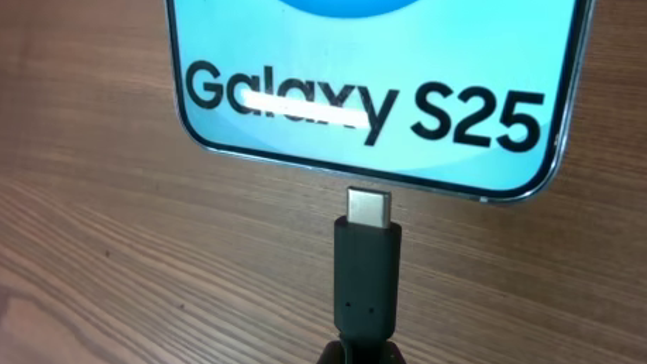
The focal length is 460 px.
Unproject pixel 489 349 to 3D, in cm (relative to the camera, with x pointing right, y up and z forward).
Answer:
(10.0, -10.0, 26.3)

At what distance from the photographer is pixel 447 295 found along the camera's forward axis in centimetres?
28.0

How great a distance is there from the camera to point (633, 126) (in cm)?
24.2

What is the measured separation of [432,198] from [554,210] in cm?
7.5

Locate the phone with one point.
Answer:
(382, 57)

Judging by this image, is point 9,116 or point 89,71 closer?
point 89,71

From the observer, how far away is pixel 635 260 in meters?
0.23

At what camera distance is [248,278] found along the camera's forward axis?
35.5 cm

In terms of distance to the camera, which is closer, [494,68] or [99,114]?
[494,68]

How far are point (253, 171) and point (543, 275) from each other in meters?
0.22

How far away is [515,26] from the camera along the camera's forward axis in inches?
2.31

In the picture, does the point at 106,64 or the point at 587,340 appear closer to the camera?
the point at 587,340

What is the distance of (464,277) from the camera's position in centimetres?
27.7

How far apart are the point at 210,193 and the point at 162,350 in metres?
0.14

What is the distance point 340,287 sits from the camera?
88 mm

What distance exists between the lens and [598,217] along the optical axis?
0.24m

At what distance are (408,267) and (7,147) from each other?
18.77 inches

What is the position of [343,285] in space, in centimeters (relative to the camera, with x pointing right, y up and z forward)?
(0.4, -2.0, 8.7)
